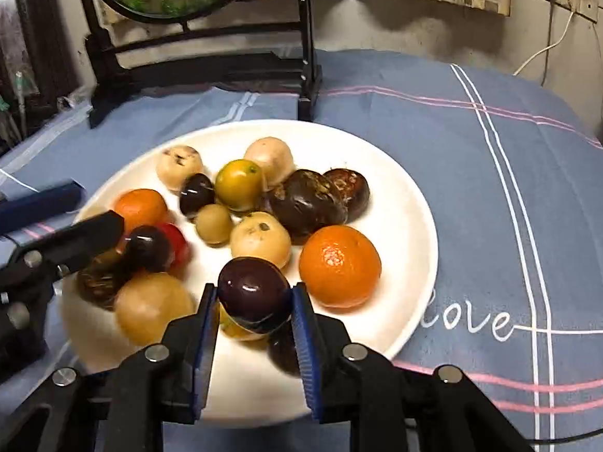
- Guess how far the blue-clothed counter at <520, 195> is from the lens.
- Looks like 20.2 cm.
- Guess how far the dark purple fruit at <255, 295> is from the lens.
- Looks like 11.0 cm.
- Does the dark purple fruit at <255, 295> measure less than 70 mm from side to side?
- yes
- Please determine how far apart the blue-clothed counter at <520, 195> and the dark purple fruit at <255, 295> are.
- My estimate is 24.7 cm.
